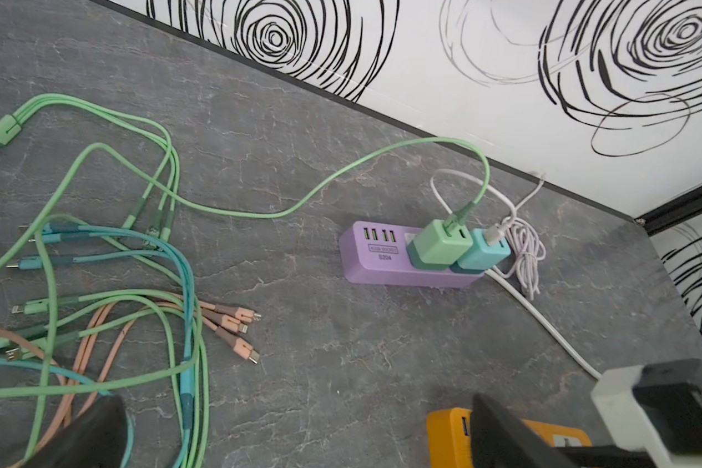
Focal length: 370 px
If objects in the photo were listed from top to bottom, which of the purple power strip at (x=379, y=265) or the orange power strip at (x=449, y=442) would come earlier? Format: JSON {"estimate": "the purple power strip"}
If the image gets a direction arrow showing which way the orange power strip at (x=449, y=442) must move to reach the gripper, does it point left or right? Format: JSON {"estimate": "left"}
